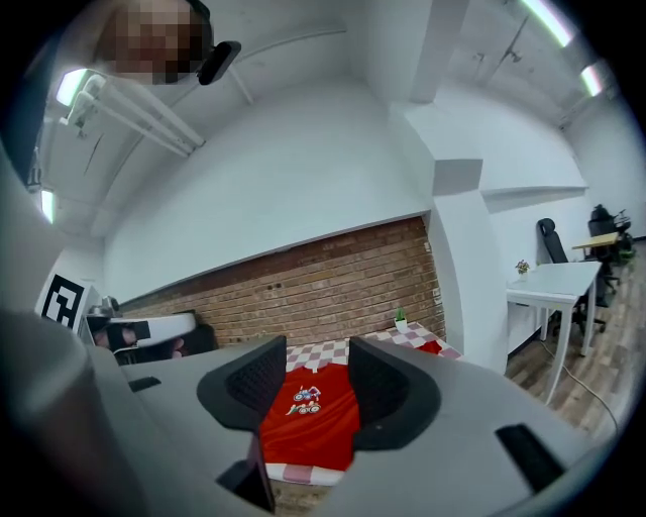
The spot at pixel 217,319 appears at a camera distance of 109.3 centimetres.
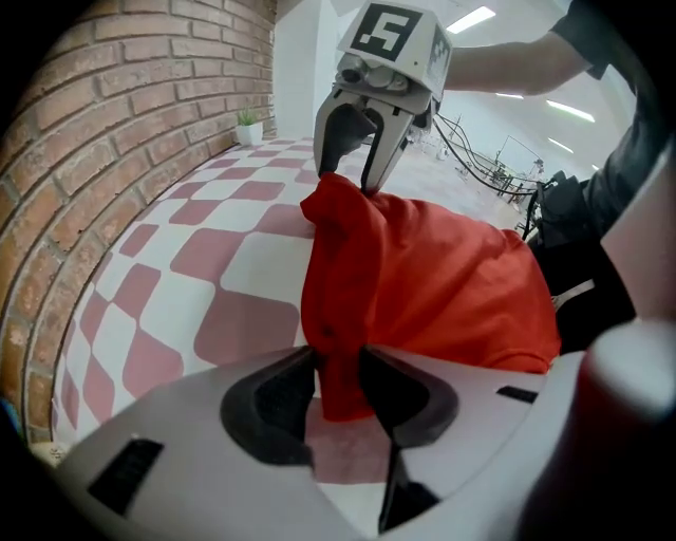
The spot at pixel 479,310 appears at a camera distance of 12.4 centimetres.
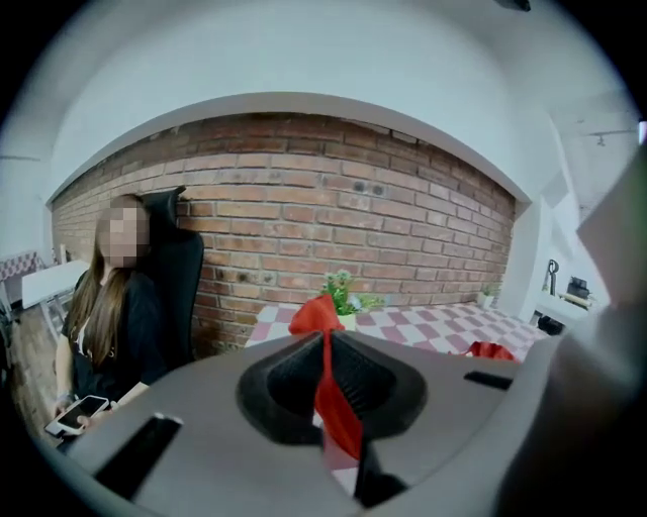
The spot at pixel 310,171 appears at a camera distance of 46.8 centimetres.
